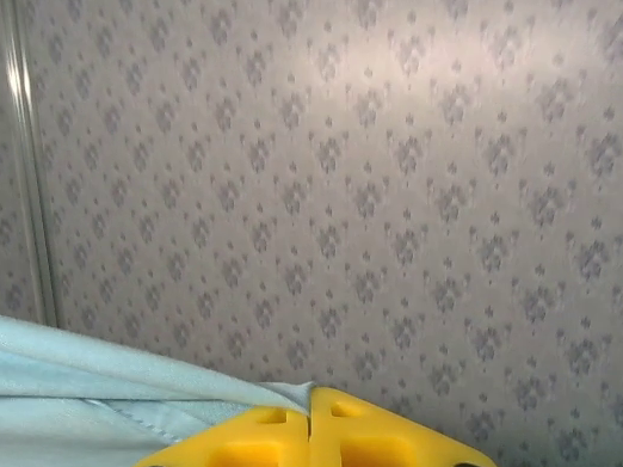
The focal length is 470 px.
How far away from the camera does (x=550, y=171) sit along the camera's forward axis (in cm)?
58.0

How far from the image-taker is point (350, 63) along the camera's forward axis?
647 mm

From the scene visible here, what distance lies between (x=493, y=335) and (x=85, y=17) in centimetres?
83.7

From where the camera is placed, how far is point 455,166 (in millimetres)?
621

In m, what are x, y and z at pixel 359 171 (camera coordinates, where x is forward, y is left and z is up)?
(0.670, -0.069, 0.089)

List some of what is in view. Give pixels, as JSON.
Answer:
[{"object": "cloth", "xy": [100, 393]}]

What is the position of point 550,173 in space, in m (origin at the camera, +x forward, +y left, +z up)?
(0.581, -0.297, 0.074)

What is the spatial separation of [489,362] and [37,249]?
850 millimetres

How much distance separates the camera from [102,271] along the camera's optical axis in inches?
35.28

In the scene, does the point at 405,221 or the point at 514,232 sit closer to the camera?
the point at 514,232

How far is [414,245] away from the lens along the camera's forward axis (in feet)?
2.17

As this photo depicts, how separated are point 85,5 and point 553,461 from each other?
102.5 cm

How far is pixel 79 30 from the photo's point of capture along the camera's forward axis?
80.6cm

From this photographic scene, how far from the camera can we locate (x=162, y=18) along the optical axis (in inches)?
29.15

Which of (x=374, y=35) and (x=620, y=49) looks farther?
(x=374, y=35)

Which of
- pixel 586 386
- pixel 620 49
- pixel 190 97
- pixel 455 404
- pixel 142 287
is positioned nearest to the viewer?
pixel 620 49

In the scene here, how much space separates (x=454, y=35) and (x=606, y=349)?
1.457ft

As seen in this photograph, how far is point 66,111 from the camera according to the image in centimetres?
85.2
